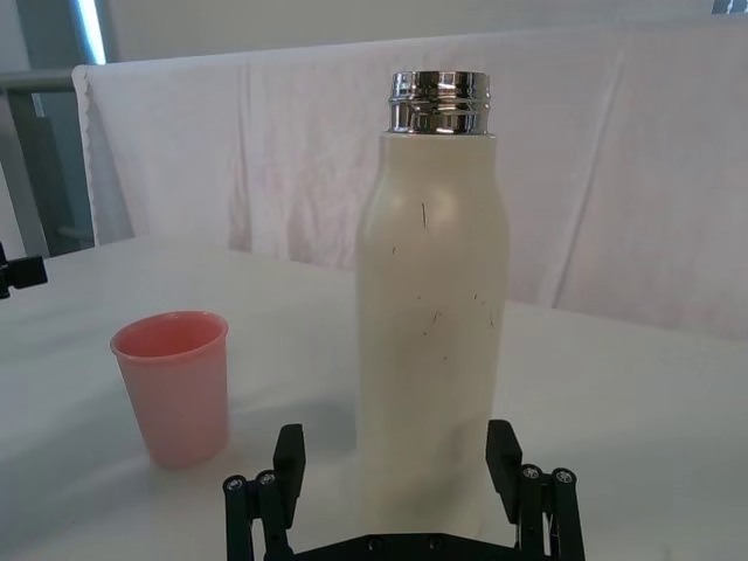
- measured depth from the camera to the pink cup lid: 26.4 centimetres
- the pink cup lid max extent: 10.0 centimetres
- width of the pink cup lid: 5.7 centimetres
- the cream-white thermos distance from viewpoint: 17.7 centimetres
